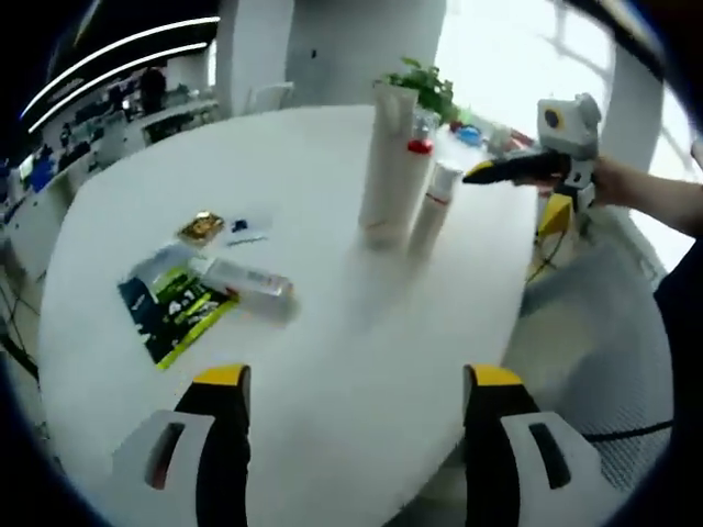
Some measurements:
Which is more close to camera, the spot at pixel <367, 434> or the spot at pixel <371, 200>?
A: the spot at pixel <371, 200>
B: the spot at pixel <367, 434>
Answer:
B
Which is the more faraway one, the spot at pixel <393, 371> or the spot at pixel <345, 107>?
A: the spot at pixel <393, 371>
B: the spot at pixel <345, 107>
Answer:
B
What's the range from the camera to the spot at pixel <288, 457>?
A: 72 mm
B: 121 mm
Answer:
B
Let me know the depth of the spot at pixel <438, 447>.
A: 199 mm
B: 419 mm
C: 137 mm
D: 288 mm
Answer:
C
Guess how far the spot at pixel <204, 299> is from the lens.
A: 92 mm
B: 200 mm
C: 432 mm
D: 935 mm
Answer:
B
